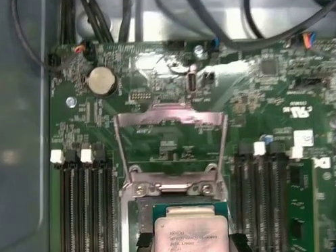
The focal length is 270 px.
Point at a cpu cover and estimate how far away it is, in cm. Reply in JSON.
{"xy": [168, 118], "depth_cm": 19.5}
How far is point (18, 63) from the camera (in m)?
0.164
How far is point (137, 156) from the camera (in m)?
0.194
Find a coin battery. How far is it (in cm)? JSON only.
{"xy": [102, 79], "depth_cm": 19.2}
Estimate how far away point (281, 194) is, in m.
0.187
